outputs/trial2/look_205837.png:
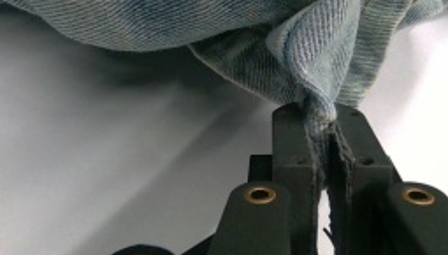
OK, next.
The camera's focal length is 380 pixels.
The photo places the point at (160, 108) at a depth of one hundred sixty-six millimetres.
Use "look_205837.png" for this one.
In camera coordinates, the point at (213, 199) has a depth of one hundred forty-nine millimetres.
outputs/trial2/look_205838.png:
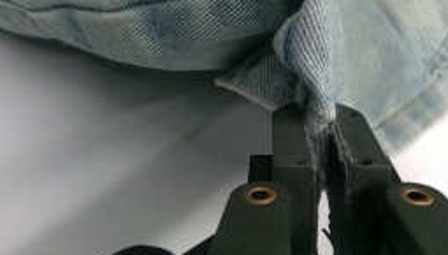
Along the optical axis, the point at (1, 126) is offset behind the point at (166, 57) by twenty-nine millimetres.
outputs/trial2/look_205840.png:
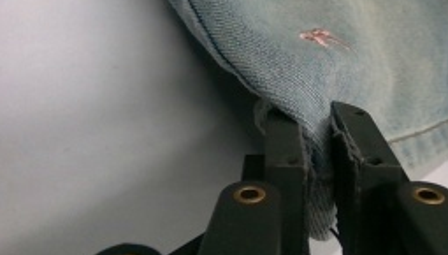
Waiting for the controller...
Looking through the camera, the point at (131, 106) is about one hundred forty-two millimetres away.
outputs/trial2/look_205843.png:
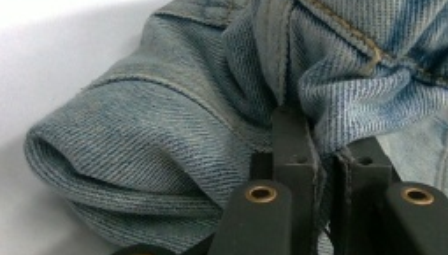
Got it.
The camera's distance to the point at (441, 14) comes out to seventy-nine millimetres.
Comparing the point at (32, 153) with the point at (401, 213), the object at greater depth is the point at (32, 153).
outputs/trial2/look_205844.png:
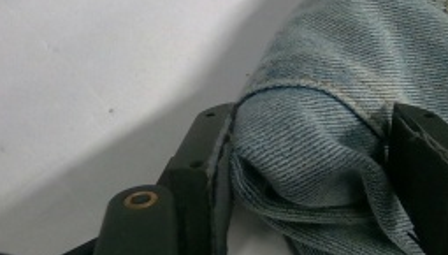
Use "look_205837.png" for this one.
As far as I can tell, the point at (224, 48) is one hundred forty-nine millimetres from the camera.
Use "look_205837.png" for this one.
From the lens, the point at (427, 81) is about two hundred seventeen millimetres away.
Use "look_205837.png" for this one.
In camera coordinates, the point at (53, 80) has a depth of one hundred sixty-two millimetres.
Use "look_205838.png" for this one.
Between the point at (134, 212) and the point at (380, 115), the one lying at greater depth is the point at (380, 115).
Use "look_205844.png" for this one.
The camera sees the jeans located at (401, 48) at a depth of ninety-four millimetres.
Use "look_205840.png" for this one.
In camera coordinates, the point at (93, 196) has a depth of one hundred twenty-two millimetres.
